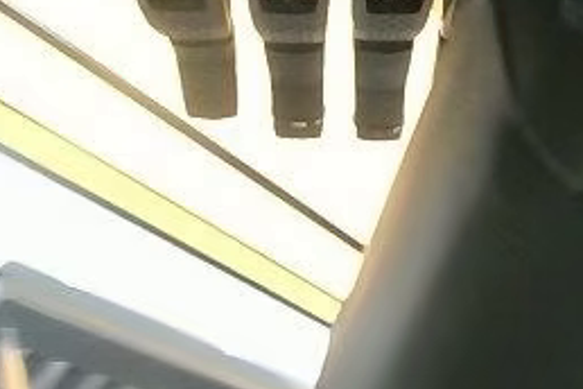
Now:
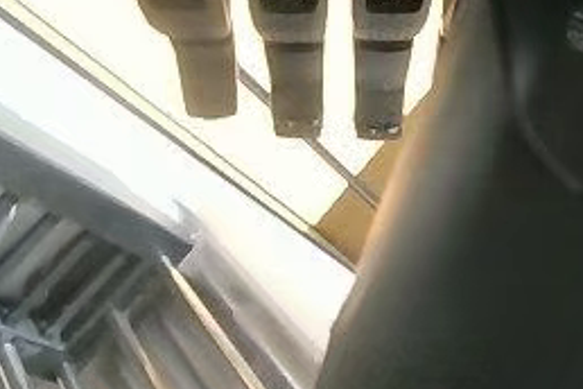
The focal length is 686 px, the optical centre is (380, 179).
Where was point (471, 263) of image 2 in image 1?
on the gripper
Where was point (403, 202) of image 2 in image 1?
on the gripper
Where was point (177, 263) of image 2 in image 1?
out of view
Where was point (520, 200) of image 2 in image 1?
on the gripper
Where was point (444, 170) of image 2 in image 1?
on the gripper
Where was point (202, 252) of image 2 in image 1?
out of view
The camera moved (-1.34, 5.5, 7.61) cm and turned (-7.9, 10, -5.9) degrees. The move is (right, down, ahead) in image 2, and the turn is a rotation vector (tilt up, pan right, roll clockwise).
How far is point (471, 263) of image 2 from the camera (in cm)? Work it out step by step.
Match in image 1: it moves with the camera, so can't triangulate
Estimated depth ≈ 6.3 cm
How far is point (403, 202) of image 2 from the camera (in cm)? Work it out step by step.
Match in image 1: it moves with the camera, so can't triangulate
Estimated depth ≈ 6.7 cm
